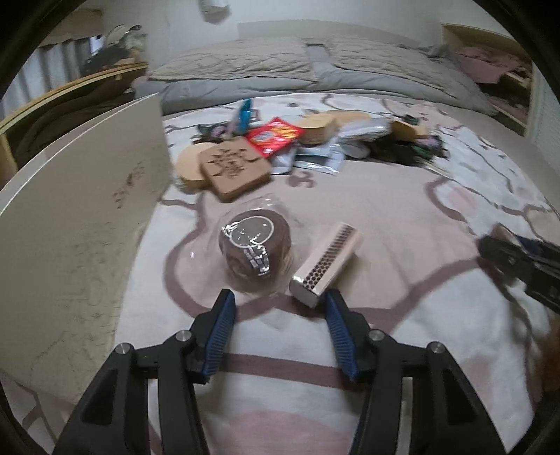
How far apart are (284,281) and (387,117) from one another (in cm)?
47.7

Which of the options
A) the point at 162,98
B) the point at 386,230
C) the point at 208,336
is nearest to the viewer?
the point at 208,336

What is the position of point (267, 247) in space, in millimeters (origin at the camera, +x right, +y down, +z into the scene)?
(-6, 4, 123)

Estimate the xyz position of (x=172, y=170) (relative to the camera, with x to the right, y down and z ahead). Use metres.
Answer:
(-0.148, -0.097, 0.265)

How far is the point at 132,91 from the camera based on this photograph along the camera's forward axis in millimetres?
570

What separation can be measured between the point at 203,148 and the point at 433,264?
27.8cm

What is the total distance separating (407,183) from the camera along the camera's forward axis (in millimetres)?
201

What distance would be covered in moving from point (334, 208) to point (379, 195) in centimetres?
5.3

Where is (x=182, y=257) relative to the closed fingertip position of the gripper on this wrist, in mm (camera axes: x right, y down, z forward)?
(-75, -21, 29)

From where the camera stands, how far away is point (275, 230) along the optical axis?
0.13m

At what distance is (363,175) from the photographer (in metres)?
0.22

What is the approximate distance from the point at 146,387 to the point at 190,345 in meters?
0.03

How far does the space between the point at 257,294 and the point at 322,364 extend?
58 mm

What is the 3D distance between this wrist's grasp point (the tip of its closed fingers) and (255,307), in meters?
0.02

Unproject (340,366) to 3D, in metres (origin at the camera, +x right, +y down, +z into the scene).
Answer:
(0.032, 0.064, 0.094)

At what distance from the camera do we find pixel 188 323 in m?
0.12

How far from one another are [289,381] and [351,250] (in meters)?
0.08

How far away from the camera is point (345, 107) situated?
42.7 centimetres

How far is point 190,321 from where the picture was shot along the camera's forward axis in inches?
4.68

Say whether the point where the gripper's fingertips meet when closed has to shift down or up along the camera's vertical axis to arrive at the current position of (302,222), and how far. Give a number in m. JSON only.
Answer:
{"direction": "up", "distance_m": 0.050}

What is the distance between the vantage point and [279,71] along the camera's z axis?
2.118 ft

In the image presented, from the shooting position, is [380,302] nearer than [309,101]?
Yes

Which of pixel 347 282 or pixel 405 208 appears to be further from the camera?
pixel 405 208

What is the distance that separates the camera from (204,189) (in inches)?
9.21

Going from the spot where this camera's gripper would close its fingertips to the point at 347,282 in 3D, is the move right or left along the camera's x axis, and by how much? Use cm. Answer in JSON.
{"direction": "right", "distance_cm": 4.4}

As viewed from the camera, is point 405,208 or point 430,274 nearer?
point 430,274

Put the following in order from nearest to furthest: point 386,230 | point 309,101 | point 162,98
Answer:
point 386,230 → point 309,101 → point 162,98
